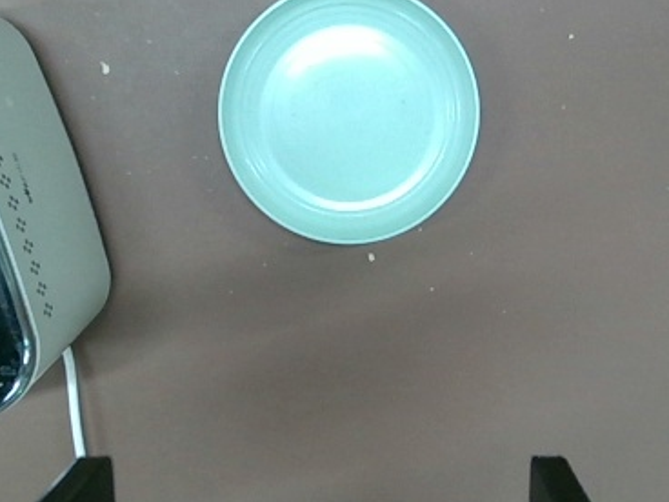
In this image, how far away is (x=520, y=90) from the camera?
21.79 inches

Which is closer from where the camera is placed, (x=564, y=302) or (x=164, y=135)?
(x=164, y=135)

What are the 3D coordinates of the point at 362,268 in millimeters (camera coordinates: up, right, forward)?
(-13, 24, 580)

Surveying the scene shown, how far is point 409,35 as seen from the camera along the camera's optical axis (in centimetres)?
52.6

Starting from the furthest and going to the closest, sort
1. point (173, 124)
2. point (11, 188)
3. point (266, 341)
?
point (266, 341) > point (173, 124) > point (11, 188)

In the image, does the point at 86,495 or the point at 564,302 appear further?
the point at 564,302

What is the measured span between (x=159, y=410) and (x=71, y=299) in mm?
165

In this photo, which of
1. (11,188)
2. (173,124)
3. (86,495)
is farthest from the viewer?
(173,124)

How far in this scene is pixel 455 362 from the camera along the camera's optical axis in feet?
1.976

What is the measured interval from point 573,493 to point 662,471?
1.914ft

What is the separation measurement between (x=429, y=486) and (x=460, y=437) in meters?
0.052

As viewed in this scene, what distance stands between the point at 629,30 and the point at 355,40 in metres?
0.224

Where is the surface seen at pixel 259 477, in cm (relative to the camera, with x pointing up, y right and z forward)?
(-19.2, -6.3, 61.7)

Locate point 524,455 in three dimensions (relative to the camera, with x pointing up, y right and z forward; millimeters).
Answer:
(-179, 168, 624)

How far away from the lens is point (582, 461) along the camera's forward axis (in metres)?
0.628

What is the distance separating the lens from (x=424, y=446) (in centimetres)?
61.8

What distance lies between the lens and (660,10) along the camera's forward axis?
21.40 inches

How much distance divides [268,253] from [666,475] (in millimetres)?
412

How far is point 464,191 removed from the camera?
57.0cm

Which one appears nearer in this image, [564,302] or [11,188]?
[11,188]

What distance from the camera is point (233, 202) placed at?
0.563m

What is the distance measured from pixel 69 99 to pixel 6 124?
11.4 centimetres

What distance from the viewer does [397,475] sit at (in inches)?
24.51
